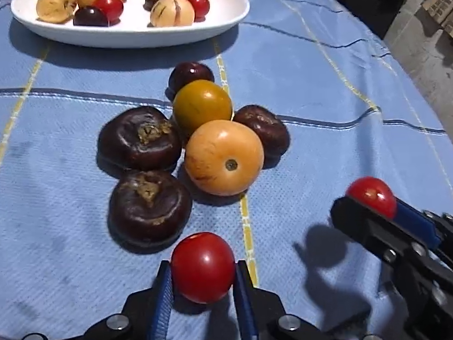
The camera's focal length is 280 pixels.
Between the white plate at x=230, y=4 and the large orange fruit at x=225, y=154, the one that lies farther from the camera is the white plate.
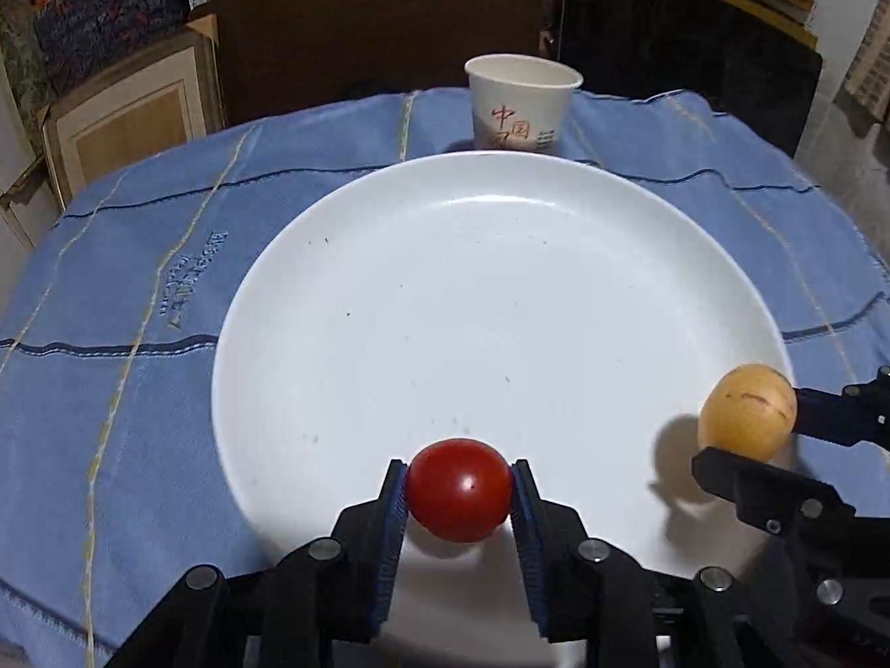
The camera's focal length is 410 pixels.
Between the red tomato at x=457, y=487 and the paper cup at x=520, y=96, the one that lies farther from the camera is the paper cup.
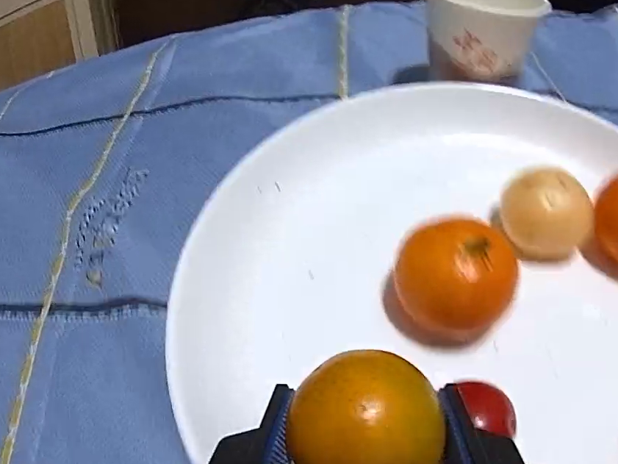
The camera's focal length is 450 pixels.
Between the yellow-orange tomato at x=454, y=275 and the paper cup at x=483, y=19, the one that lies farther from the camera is the paper cup.
